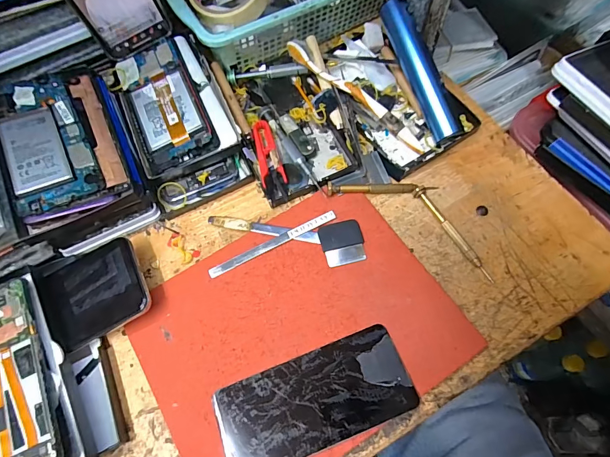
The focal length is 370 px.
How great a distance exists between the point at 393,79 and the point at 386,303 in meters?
0.252

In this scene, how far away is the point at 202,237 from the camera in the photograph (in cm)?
36.6

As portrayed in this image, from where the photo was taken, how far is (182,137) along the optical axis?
371mm

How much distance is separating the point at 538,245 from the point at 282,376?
0.262 meters

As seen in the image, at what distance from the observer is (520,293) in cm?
32.6

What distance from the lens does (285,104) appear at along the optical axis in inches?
16.12

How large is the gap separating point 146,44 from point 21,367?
33.4cm

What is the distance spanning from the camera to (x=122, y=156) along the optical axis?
1.126 ft

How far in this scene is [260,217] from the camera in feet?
1.216

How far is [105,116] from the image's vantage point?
1.169 ft

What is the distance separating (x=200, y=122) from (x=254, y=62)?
0.106 meters

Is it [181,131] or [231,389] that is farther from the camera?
[181,131]

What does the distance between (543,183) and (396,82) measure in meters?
0.186

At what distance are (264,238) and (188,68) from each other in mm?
206

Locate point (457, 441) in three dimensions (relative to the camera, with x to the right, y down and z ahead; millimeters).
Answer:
(178, 250, 425)

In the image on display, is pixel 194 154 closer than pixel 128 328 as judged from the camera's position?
No

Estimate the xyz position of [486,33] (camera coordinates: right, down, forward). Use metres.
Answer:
(0.256, -0.276, 0.536)

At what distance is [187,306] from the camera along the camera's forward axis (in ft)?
1.099

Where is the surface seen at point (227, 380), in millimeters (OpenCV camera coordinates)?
(-65, 126, 303)

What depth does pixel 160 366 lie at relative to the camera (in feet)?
1.019

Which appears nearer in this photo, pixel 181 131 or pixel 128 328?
pixel 128 328
